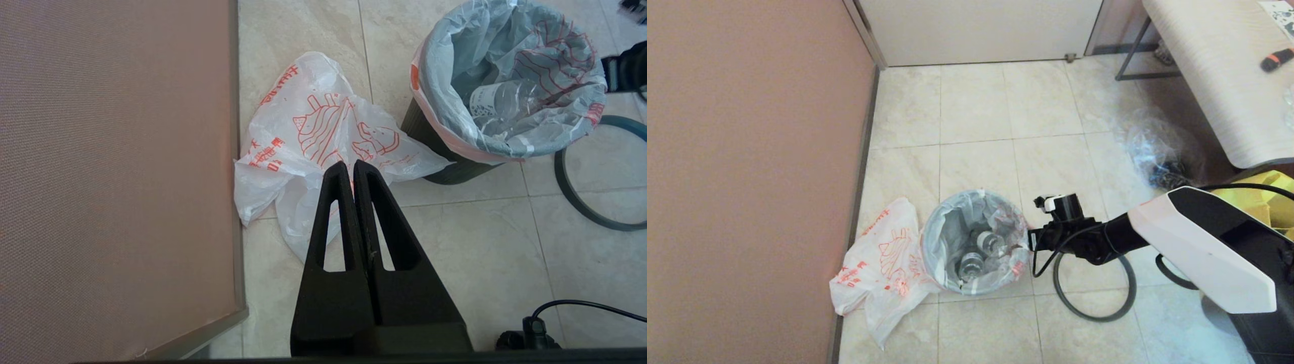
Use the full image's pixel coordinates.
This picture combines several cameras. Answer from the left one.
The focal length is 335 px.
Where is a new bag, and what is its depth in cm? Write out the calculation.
Pixel: (314, 132)
Opposite edges: (278, 219), (378, 106)
Apparent size = √((378 - 278)² + (219 - 106)²) = 151 px
Actual size ≈ 29.6 cm
Distance = focal length × actual size / apparent size = 335 × 29.6 / 151 = 65.7 cm
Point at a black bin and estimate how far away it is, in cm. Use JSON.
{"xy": [444, 167], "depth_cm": 60.9}
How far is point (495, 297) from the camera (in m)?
0.651
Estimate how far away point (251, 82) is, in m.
0.776
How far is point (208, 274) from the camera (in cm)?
48.9
